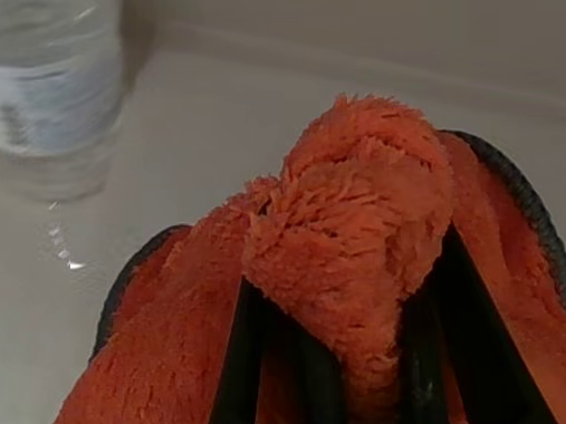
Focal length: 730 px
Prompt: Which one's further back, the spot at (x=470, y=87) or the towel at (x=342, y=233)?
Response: I'd go with the spot at (x=470, y=87).

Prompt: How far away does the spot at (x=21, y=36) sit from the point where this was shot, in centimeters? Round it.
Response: Somewhere near 26 centimeters.

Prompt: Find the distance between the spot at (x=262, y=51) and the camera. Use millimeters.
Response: Its depth is about 338 millimeters.

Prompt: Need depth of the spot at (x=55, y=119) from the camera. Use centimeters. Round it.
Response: It's 30 centimeters away.

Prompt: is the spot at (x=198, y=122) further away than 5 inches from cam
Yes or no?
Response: yes

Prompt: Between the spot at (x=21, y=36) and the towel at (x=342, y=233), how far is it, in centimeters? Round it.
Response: My estimate is 21 centimeters.

